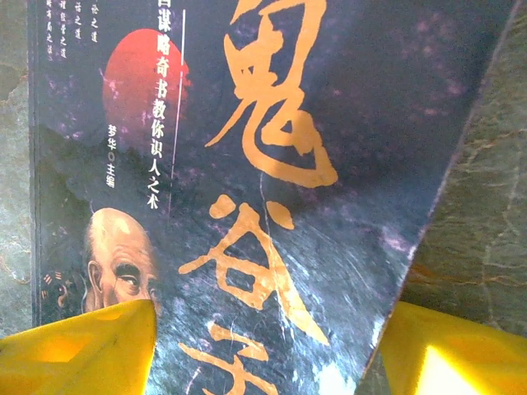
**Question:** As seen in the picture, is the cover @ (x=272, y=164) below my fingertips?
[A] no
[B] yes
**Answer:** A

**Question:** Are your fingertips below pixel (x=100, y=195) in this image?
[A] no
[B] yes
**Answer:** B

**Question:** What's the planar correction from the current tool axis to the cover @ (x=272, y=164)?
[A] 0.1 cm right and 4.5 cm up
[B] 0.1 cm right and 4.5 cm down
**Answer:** A

